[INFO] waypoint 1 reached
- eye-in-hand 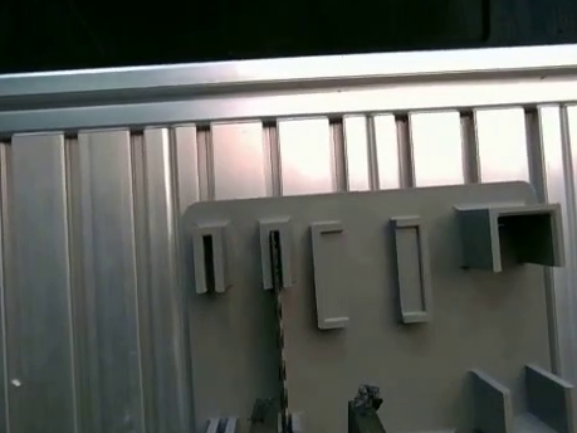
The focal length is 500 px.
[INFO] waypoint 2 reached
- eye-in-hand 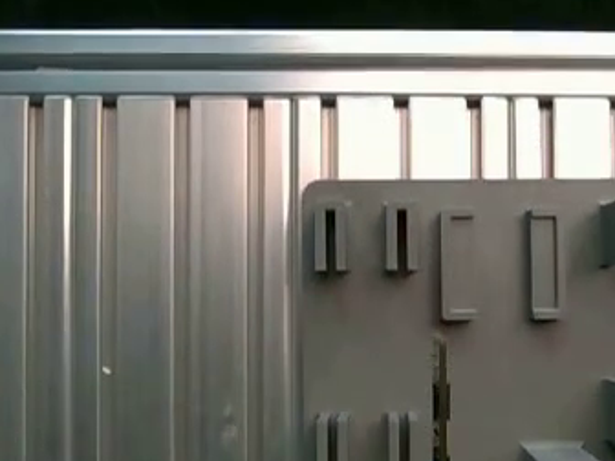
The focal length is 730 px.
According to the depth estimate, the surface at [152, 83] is 41 cm from the camera.
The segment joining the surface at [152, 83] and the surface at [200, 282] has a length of 11 cm.
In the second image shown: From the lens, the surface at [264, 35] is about 41 cm away.
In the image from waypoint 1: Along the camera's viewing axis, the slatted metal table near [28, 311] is 29 cm out.
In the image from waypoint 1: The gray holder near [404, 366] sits 29 cm from the camera.
